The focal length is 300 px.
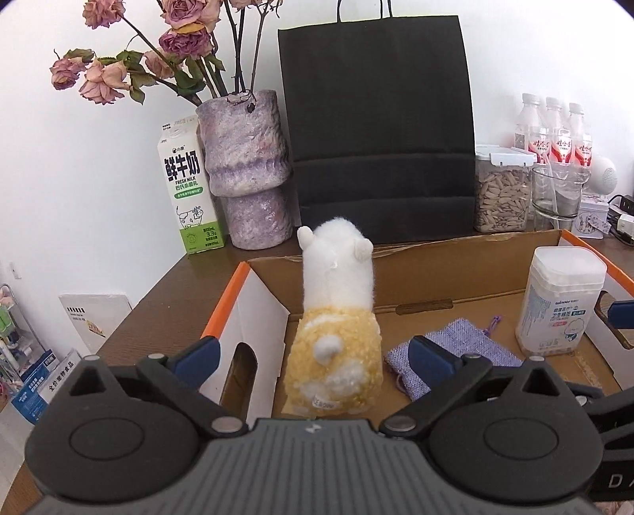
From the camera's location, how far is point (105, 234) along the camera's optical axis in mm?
621

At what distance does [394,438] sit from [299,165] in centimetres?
37.6

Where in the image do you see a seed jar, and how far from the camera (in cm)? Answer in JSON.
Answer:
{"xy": [503, 194], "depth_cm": 36.1}

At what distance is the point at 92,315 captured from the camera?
787 millimetres

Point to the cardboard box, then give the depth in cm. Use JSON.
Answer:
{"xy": [262, 289], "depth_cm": 25.7}

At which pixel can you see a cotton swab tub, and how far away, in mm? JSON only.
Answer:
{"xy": [563, 297], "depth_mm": 155}

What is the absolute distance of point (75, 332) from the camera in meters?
0.874

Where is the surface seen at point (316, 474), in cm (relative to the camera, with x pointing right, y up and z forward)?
(0.0, -3.8, 4.4)

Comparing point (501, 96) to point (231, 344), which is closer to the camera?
point (231, 344)

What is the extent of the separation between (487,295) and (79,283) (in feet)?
3.422

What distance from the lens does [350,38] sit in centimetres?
30.3

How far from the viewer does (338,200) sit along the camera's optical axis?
0.401m

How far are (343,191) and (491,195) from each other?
0.716 ft

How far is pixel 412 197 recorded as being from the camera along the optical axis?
1.259ft

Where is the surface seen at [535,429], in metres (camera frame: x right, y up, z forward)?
(0.051, -0.038, 0.046)

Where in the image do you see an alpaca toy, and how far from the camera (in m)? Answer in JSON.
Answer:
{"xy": [335, 329], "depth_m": 0.151}

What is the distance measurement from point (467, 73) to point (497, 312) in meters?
0.297

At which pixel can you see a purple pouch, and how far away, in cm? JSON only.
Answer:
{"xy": [468, 345], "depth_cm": 20.6}

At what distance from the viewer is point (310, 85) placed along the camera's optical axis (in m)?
0.337

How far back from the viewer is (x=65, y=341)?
0.934 m

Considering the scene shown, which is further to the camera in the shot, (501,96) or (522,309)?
(501,96)

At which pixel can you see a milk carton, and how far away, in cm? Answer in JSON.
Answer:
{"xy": [188, 186], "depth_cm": 43.8}

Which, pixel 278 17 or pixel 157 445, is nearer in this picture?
pixel 157 445
